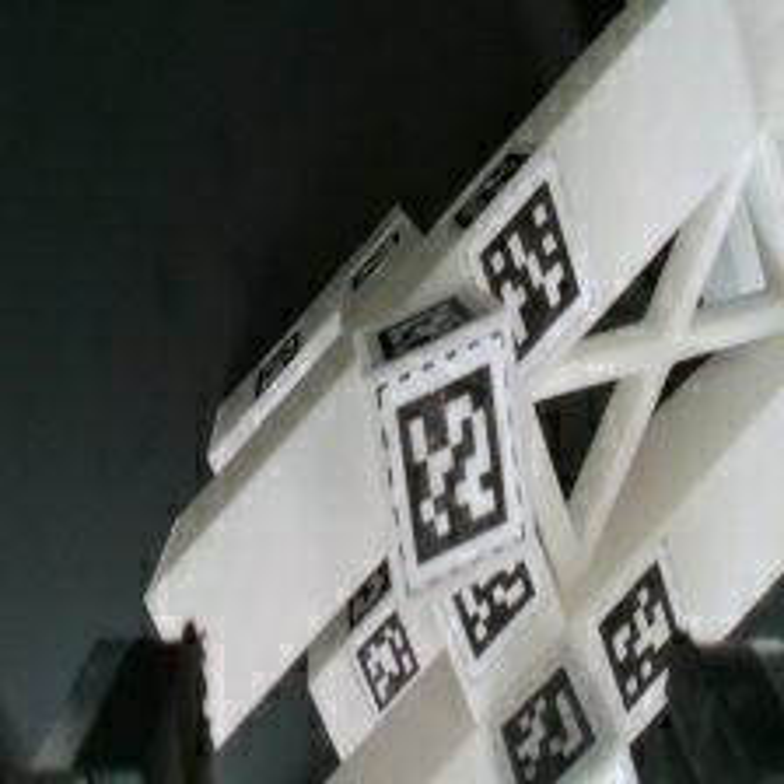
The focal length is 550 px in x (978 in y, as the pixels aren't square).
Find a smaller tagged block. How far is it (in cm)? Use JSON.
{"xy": [449, 425], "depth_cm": 11.4}
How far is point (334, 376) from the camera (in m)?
0.146
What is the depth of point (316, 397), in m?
0.146
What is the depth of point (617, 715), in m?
0.164
